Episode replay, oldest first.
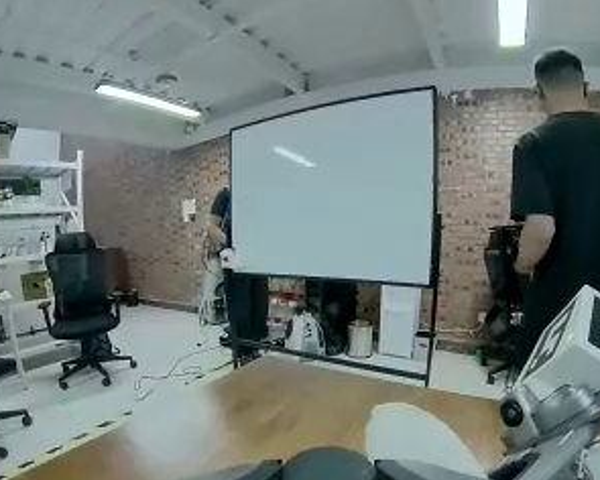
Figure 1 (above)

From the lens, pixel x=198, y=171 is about 15 feet away.
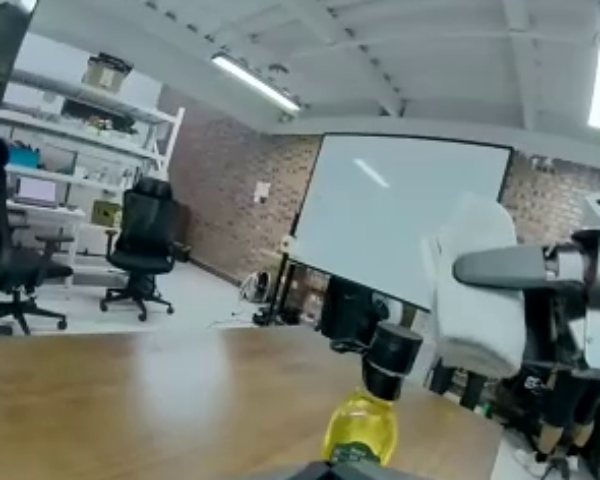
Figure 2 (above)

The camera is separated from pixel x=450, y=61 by 8 feet.
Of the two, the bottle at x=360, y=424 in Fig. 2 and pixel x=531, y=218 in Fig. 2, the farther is pixel x=531, y=218 in Fig. 2.
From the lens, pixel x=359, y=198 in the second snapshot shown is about 6 feet away.
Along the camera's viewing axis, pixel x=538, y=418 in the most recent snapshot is 6 feet out.
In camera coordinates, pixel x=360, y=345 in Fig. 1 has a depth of 8 feet.
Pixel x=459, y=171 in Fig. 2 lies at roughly 5 feet from the camera.
